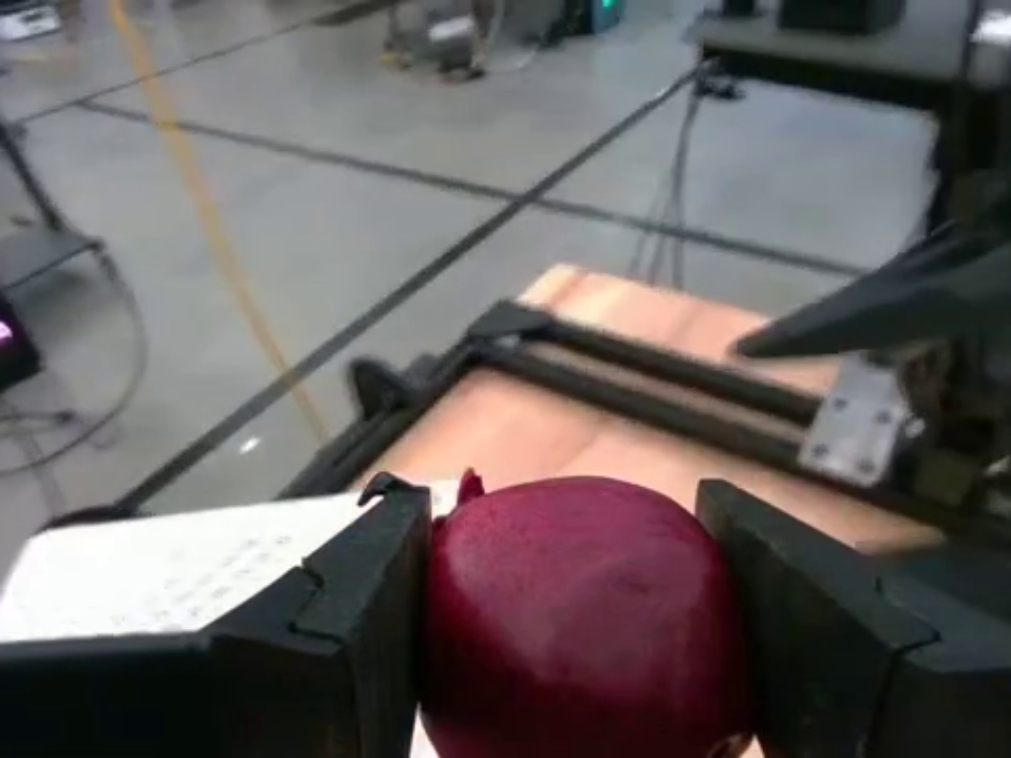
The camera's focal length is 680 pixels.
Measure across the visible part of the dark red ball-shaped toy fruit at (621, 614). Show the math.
Real size ≈ 3.8 cm
Opposite edges: (426, 614), (736, 614)
Size in pixels = 736 - 426 = 310 px
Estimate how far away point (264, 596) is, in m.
0.069
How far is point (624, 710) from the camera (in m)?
0.073
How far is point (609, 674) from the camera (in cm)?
7.4
